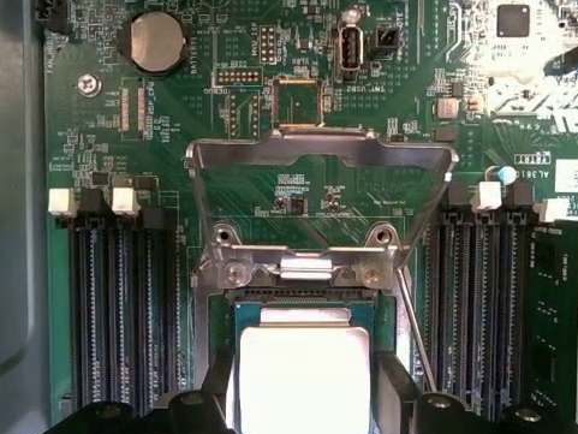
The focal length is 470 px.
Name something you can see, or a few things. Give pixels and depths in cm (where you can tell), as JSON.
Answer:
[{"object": "metal load plate", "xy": [317, 156]}, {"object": "CPU socket", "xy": [304, 313], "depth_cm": 14.8}, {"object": "green motherboard", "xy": [245, 102], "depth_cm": 16.4}]

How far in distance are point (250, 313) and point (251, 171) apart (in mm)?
50

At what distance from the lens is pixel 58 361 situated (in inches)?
6.51

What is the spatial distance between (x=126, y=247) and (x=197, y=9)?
8.6 centimetres

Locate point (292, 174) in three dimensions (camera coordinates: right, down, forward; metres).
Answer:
(0.001, -0.015, 0.166)

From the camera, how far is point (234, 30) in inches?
6.42

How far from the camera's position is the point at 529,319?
16.4cm

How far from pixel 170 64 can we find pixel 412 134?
0.09 metres

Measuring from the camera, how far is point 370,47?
6.34 inches

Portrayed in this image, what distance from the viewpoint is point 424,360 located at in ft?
0.55

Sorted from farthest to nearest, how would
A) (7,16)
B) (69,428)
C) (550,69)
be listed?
(550,69)
(7,16)
(69,428)

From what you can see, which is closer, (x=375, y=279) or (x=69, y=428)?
(x=69, y=428)

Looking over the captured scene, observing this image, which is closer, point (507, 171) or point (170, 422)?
point (170, 422)

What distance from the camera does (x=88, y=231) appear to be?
0.16m

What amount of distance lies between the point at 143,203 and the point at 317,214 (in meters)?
0.06

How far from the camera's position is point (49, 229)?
16.3 cm

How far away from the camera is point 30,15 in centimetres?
15.5

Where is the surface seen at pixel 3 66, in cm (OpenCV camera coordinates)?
(-9.0, -4.7, 14.3)
